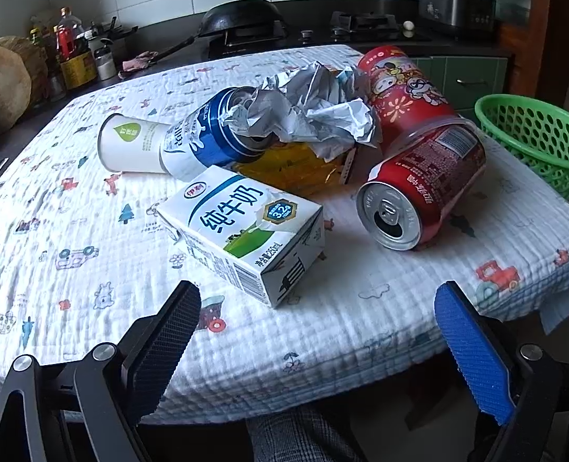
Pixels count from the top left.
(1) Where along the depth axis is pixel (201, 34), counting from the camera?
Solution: 926 mm.
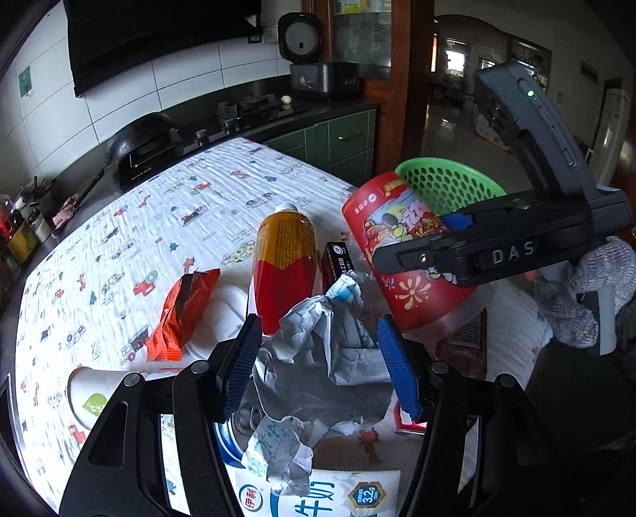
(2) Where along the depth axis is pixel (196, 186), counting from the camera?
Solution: 433 mm.
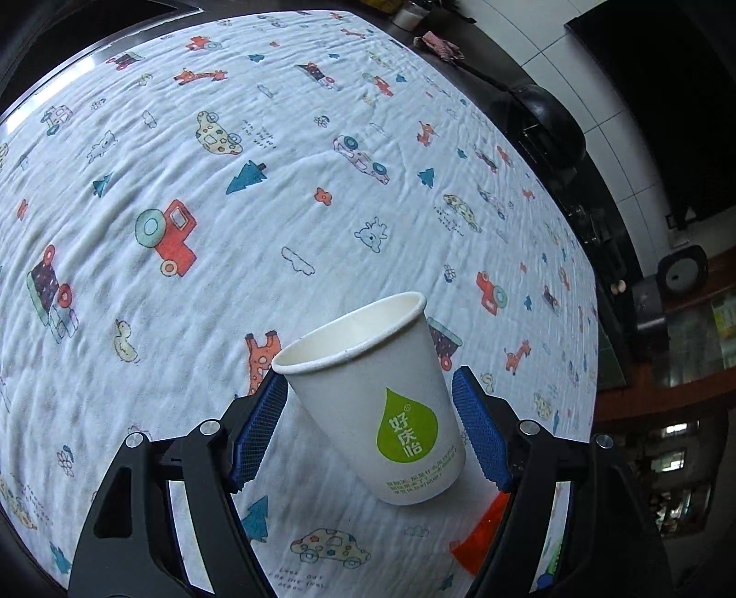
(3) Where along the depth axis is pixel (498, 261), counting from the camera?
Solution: 262 mm.
